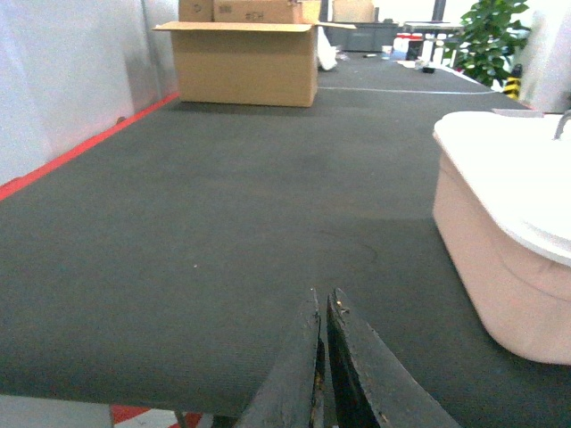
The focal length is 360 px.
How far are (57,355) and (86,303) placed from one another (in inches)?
2.50

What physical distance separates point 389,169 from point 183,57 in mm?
820

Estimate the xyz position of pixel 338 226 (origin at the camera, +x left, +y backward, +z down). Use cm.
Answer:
(-7.1, -55.0, 0.6)

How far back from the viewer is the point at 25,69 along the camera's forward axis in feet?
2.347

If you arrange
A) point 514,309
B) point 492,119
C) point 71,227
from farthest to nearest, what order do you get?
1. point 71,227
2. point 492,119
3. point 514,309

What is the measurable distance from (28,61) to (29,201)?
0.320 m

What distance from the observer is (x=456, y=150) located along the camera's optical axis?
1.281 ft

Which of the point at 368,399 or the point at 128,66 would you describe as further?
the point at 128,66

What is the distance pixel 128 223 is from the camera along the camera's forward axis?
21.86 inches

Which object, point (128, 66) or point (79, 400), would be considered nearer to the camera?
point (79, 400)

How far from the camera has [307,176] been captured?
71.3cm

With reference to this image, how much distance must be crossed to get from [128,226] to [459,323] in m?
0.468

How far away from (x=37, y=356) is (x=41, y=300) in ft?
0.255

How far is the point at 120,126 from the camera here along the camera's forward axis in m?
1.011

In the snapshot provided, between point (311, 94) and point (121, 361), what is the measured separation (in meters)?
1.044

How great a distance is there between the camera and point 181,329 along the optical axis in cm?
37.6

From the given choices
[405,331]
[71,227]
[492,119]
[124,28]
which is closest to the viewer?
[405,331]

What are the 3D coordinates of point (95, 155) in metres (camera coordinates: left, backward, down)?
(0.442, -0.804, -0.151)

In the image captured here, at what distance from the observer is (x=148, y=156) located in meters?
0.803

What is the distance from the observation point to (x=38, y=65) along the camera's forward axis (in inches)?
29.37

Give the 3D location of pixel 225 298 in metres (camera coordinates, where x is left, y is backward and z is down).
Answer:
(0.077, -0.414, 0.088)

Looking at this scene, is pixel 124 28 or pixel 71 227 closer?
pixel 71 227

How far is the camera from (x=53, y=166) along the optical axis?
2.527 feet
